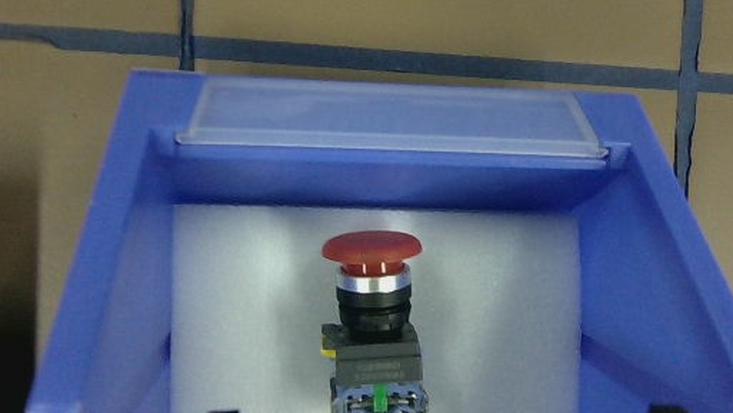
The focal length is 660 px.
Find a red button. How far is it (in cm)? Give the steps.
Location: (375, 252)
Edges: (322, 253), (417, 253)
Span in the image = 417 - 322 = 95 px
Real span ≈ 3.7 cm
Distance from the camera = focal length × real span / span in the image = 660 × 3.7 / 95 = 25.7 cm
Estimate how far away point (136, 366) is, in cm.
21.6
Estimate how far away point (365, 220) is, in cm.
27.7
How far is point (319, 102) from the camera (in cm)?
25.0
